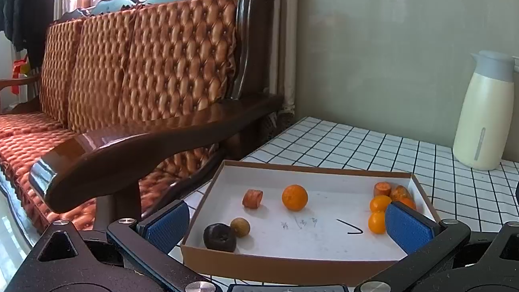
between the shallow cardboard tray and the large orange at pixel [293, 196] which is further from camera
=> The large orange, by depth.
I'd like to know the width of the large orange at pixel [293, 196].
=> Around 39 millimeters across.
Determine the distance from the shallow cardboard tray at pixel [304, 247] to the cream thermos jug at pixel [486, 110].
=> About 493 millimeters apart.
